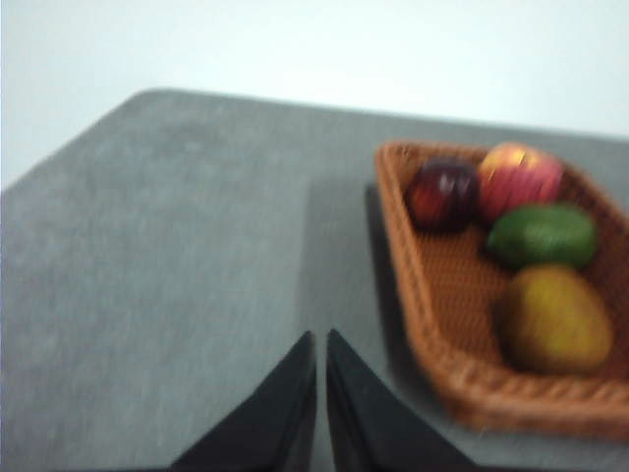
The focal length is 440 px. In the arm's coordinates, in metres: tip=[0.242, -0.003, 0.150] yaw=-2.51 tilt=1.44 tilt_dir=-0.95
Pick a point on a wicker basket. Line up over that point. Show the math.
Wicker basket: at (448, 285)
Where the gripper would land: below the picture
Gap right in the picture: about 0.104 m
Gap up in the picture: about 0.184 m
Picture right, in the arm's axes = (cos(yaw), sin(yaw)) = (cos(-2.51), sin(-2.51)) = (-0.807, -0.590)
Picture up, in the arm's axes = (-sin(yaw), cos(yaw)) = (0.590, -0.807)
Move = gap right * picture right + gap up * picture up = 0.104 * (-0.807, -0.590) + 0.184 * (0.590, -0.807) = (0.025, -0.210) m
Goal = tip + move = (0.242, -0.003) + (0.025, -0.210) = (0.267, -0.213) m
Distance to move = sqrt(0.025^2 + (-0.210)^2) = 0.211 m
Lined up before moving (within 0.02 m)? 0.211 >= 0.02, so no
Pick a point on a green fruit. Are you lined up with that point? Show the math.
Green fruit: at (534, 233)
Where the gripper would land: below the picture
Gap right in the picture: about 0.162 m
Gap up in the picture: about 0.200 m
Picture right, in the arm's axes = (cos(yaw), sin(yaw)) = (cos(-2.51), sin(-2.51)) = (-0.807, -0.590)
Picture up, in the arm's axes = (-sin(yaw), cos(yaw)) = (0.590, -0.807)
Move = gap right * picture right + gap up * picture up = 0.162 * (-0.807, -0.590) + 0.200 * (0.590, -0.807) = (-0.013, -0.257) m
Goal = tip + move = (0.242, -0.003) + (-0.013, -0.257) = (0.229, -0.260) m
Distance to move = sqrt((-0.013)^2 + (-0.257)^2) = 0.257 m
Lined up (within 0.02 m)? 0.257 >= 0.02, so no
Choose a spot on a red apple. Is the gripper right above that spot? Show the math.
Red apple: at (518, 174)
Where the gripper would land: below the picture
Gap right in the picture: about 0.166 m
Gap up in the picture: about 0.258 m
Picture right, in the arm's axes = (cos(yaw), sin(yaw)) = (cos(-2.51), sin(-2.51)) = (-0.807, -0.590)
Picture up, in the arm's axes = (-sin(yaw), cos(yaw)) = (0.590, -0.807)
Move = gap right * picture right + gap up * picture up = 0.166 * (-0.807, -0.590) + 0.258 * (0.590, -0.807) = (0.018, -0.306) m
Goal = tip + move = (0.242, -0.003) + (0.018, -0.306) = (0.260, -0.309) m
Distance to move = sqrt(0.018^2 + (-0.306)^2) = 0.307 m
Lined up (within 0.02 m)? 0.307 >= 0.02, so no
